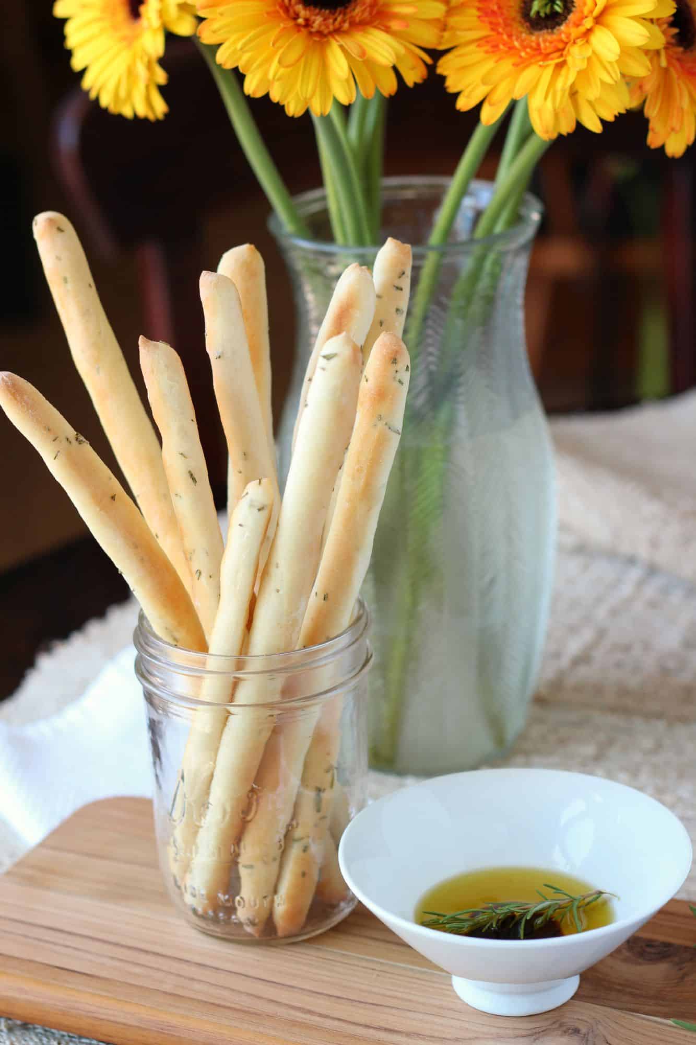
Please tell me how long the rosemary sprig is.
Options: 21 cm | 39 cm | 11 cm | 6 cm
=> 6 cm
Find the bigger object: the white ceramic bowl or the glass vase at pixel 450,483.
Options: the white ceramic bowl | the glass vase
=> the glass vase
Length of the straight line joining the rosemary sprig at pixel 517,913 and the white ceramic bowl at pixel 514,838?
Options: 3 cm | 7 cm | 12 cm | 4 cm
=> 4 cm
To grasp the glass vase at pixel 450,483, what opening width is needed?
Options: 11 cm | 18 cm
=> 11 cm
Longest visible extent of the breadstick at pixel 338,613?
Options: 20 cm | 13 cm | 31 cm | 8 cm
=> 20 cm
